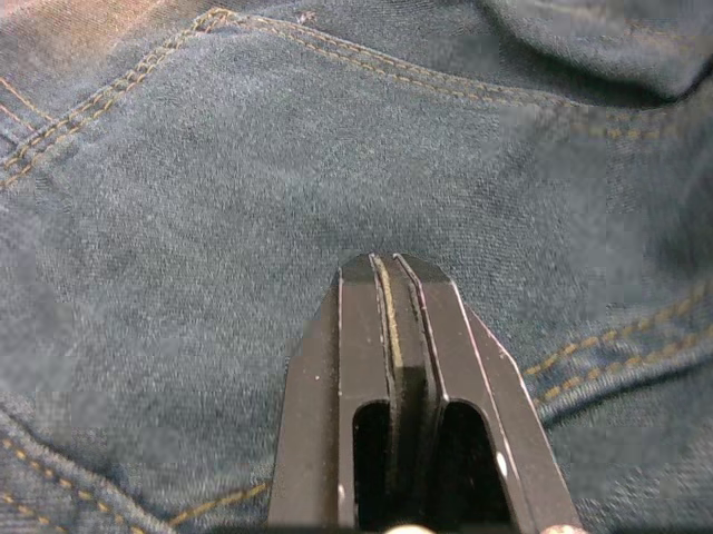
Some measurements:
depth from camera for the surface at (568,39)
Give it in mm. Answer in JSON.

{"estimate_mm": 112}

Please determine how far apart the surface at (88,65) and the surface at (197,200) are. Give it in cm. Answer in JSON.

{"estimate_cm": 6.5}

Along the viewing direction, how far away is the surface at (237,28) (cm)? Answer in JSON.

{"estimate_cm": 12.9}

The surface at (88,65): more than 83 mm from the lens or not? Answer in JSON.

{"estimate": true}

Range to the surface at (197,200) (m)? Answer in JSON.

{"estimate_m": 0.104}

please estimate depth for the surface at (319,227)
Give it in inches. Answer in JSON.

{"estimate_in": 4.0}

